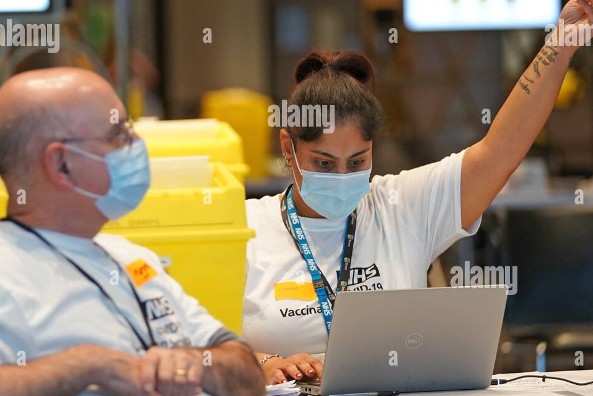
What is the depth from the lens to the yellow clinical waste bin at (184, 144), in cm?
314.5
